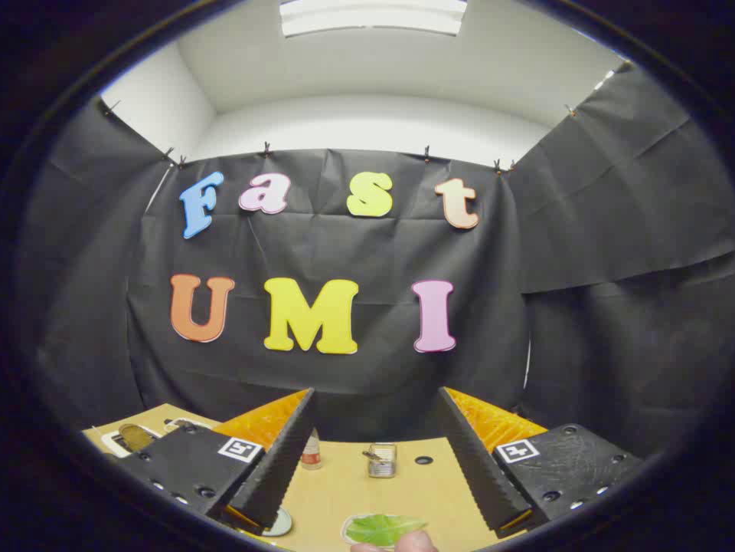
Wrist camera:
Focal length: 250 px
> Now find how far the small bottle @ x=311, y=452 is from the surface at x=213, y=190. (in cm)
The actual distance between the surface at x=213, y=190 and the small bottle @ x=311, y=452 is close to 127.6 cm.
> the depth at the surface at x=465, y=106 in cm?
From where the picture was taken, the surface at x=465, y=106 is about 114.4 cm away.
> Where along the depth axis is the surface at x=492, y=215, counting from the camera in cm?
In camera coordinates, the surface at x=492, y=215 has a depth of 97.9 cm.
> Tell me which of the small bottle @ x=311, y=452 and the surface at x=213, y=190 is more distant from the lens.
Seen from the camera, of the small bottle @ x=311, y=452 and the surface at x=213, y=190 the further one is the surface at x=213, y=190.
